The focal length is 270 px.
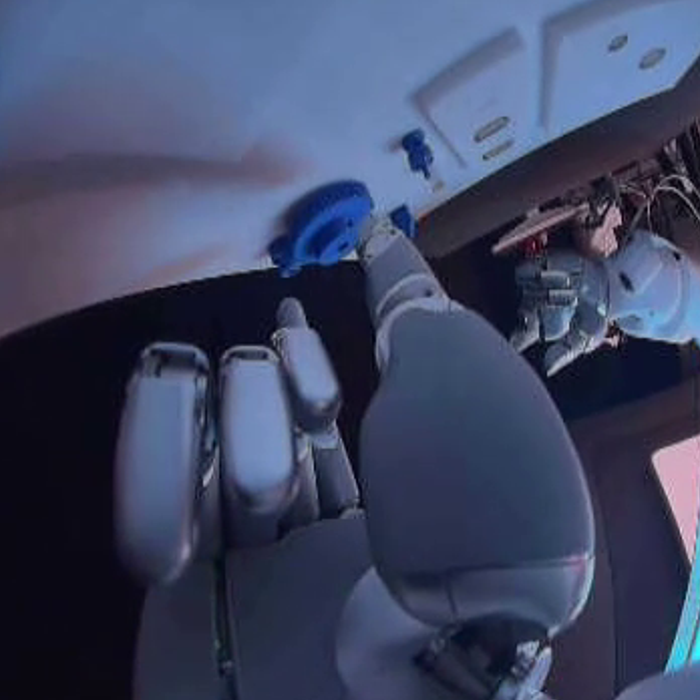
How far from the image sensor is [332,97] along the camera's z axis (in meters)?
0.086

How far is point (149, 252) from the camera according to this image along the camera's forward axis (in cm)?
11.4

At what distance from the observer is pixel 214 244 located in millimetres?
145

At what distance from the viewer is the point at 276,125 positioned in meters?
0.087

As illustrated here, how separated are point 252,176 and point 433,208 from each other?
212mm

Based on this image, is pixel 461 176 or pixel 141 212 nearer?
pixel 141 212

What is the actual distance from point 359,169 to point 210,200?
8.4 centimetres

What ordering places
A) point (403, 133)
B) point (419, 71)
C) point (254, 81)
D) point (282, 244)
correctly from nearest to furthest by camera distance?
point (254, 81) → point (419, 71) → point (403, 133) → point (282, 244)

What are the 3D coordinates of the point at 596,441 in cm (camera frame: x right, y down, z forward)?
(249.4, 74.0, 196.5)

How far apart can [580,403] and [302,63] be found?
10.894ft

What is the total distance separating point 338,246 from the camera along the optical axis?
0.173m

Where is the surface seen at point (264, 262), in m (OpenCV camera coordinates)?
(-0.069, -0.056, 0.206)

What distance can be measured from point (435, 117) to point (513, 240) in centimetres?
163.9

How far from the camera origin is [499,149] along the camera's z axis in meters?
0.160

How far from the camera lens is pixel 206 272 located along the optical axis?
0.169 metres

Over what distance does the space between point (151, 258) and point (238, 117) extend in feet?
0.284

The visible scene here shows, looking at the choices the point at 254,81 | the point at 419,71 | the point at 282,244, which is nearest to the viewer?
the point at 254,81

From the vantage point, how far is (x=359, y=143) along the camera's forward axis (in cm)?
12.1

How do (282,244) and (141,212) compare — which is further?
(282,244)

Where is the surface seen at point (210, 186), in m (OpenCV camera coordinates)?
(-0.061, -0.057, 0.100)

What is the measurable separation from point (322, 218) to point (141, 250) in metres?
0.100

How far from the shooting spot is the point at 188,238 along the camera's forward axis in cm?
12.4
